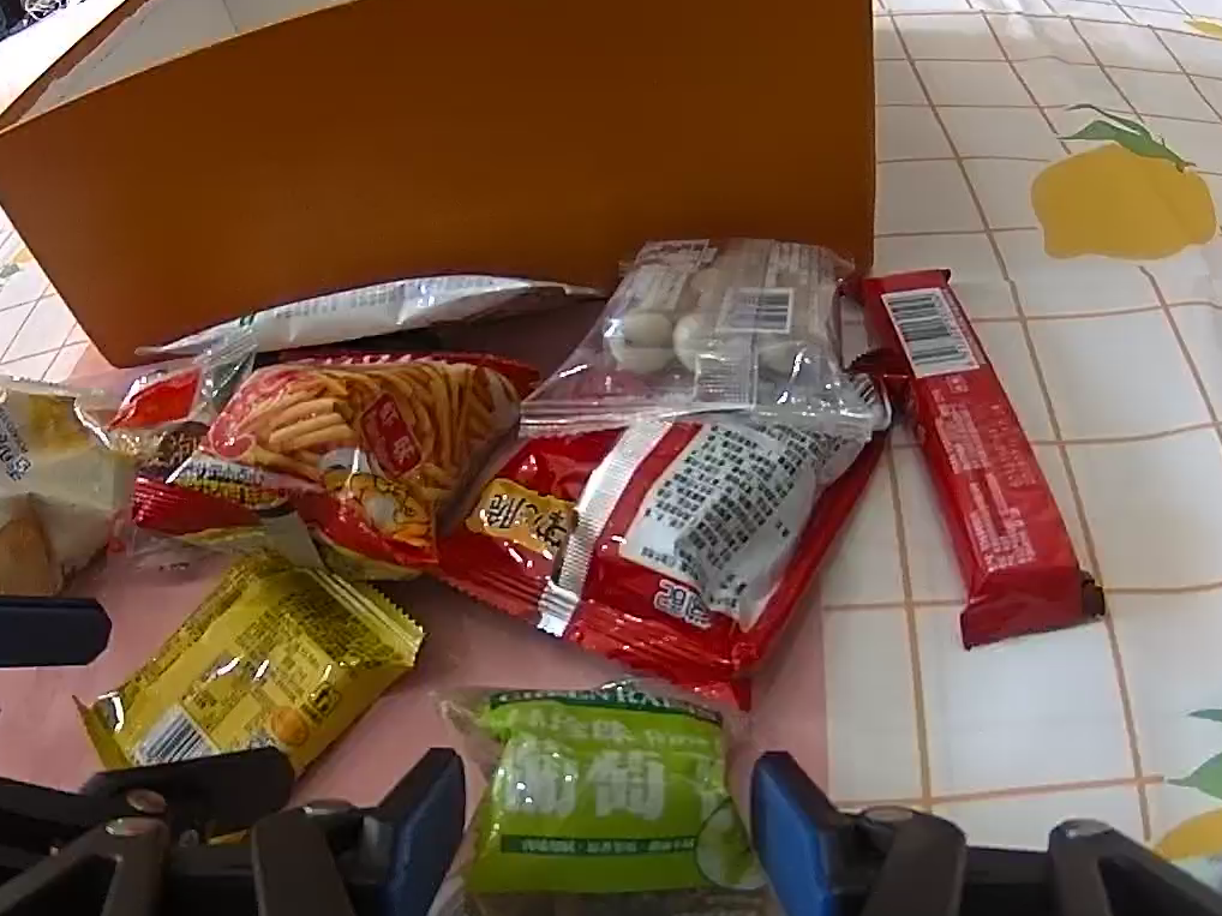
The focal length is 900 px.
toward the orange box seen at column 540, row 60, the camera-relative depth direction for the green snack pack seen at column 607, row 791: farther
In the photo, the green snack pack seen at column 607, row 791 appears, relative to the red foil bag seen at column 1020, row 569, more to the left.
To reach the orange box seen at column 540, row 60, the red foil bag seen at column 1020, row 569 would have to move horizontally in the image, toward the left.
In image terms, the vertical direction the orange box seen at column 540, row 60 must move to reach the red foil bag seen at column 1020, row 569 is down.
the on-screen vertical direction for getting the orange box seen at column 540, row 60 to the green snack pack seen at column 607, row 791 is down
